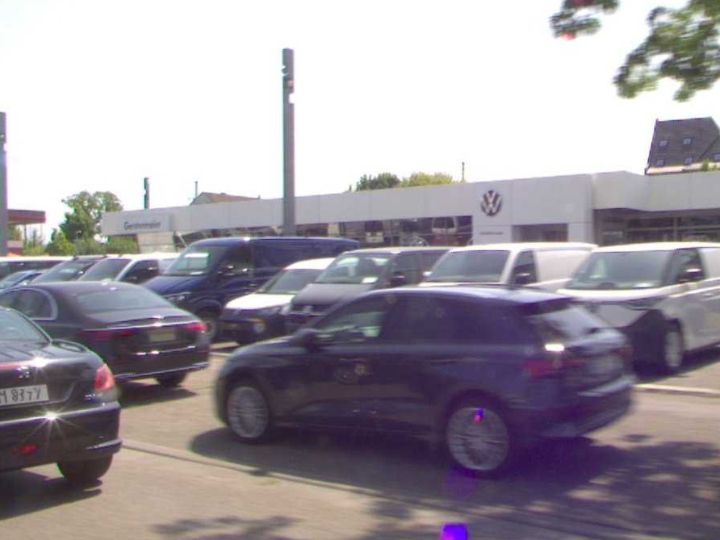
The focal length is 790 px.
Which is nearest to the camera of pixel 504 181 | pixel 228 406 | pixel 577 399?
pixel 577 399

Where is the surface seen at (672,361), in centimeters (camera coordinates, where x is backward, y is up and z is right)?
(-1080, -127, 448)

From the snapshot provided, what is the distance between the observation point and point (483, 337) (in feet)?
20.1

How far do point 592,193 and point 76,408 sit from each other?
21.7 m

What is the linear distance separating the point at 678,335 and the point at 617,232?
1686 cm

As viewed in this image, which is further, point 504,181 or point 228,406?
point 504,181

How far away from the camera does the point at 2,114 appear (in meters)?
34.5

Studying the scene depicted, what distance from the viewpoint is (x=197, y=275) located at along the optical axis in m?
18.2

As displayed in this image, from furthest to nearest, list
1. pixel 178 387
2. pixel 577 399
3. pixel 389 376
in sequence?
pixel 178 387 > pixel 389 376 > pixel 577 399

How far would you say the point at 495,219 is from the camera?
26.8 metres

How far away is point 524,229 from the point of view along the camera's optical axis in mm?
27822

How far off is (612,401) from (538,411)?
67 centimetres

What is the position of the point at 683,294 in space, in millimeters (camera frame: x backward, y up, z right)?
(-11158, -344, 4788)

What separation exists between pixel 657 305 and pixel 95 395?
7.69 meters

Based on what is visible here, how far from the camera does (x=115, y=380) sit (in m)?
5.73

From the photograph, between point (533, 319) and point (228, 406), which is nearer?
point (533, 319)

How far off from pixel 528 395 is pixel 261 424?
9.85 ft

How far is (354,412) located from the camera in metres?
6.85

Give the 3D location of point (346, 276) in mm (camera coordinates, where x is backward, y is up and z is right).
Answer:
(-14996, -110, -206)

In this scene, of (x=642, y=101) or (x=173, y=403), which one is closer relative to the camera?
(x=642, y=101)

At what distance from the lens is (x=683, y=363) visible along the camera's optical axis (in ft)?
39.4

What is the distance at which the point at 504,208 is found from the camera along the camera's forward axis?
26.5m

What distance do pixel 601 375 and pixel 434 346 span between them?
1.38 m
